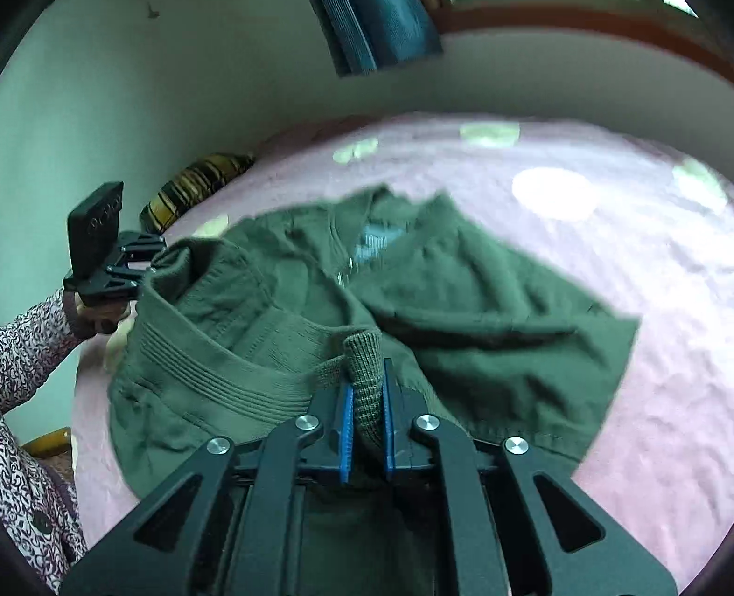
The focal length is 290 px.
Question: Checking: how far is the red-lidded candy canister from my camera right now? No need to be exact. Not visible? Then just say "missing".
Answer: missing

